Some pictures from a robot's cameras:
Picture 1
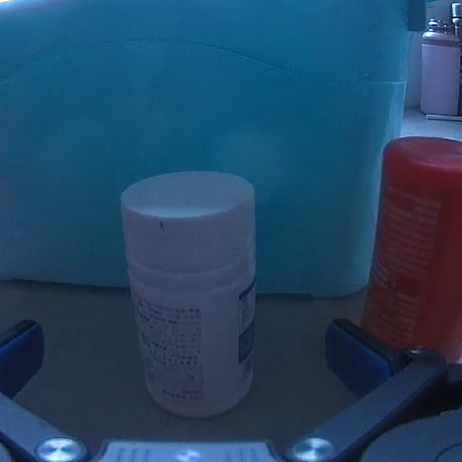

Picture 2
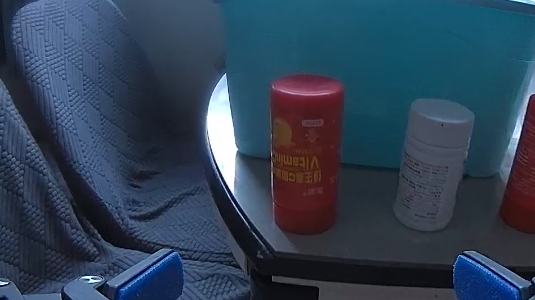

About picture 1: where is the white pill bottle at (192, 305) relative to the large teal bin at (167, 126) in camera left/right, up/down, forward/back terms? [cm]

Right 1.1 cm, down 7.2 cm and back 5.7 cm.

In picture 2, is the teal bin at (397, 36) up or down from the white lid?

Up.

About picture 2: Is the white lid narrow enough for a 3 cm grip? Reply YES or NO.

NO.

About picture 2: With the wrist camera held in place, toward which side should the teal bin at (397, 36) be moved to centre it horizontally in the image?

Left.

